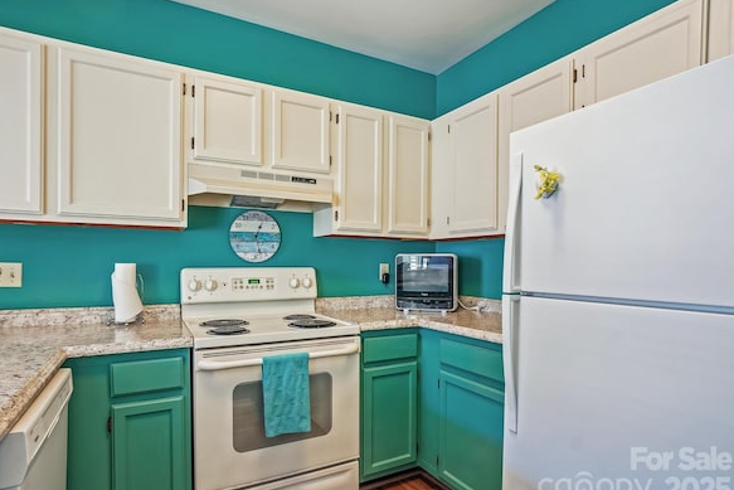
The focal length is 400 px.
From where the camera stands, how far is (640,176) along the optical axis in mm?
1090

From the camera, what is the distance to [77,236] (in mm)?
1929

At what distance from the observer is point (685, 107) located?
1.01m

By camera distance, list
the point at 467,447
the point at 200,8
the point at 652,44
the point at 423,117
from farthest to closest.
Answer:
the point at 423,117 → the point at 200,8 → the point at 467,447 → the point at 652,44

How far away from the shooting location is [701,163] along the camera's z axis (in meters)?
0.98

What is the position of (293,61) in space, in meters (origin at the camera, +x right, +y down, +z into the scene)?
(-0.46, -1.15, 2.52)

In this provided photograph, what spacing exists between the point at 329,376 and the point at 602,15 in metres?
2.21

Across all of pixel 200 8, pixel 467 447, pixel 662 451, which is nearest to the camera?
pixel 662 451

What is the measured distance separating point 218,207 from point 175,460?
4.19 ft

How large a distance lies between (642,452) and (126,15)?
9.23 feet

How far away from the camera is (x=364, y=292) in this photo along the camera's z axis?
8.90ft

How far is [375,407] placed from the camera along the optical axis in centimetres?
208

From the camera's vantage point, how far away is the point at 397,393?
2140 mm

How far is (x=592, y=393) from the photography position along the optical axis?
119 centimetres

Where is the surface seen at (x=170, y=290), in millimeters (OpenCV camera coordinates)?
(-1053, 244, 2115)

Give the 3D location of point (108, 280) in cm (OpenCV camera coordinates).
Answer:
(-130, 18, 198)

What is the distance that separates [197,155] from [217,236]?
50cm

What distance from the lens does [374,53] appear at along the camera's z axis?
9.08 feet

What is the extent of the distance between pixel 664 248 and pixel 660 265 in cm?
4

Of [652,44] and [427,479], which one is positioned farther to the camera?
[427,479]

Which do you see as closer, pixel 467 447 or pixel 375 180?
pixel 467 447

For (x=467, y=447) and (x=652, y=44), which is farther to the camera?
(x=467, y=447)

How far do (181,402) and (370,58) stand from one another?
7.89ft
